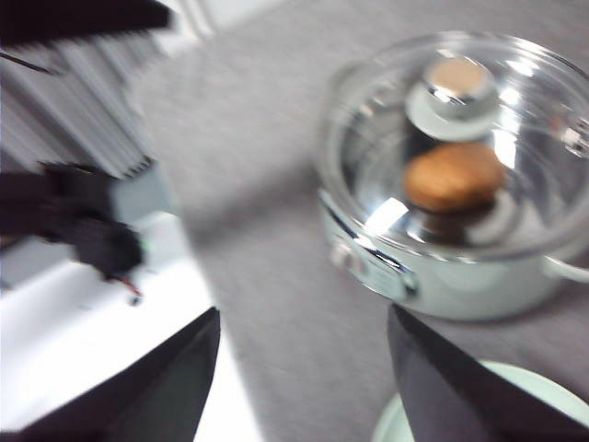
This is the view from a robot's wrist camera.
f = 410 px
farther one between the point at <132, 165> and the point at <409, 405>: the point at <132, 165>
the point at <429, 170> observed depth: 385 millimetres
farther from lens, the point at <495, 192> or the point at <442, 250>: the point at <495, 192>
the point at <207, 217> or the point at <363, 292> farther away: the point at <207, 217>
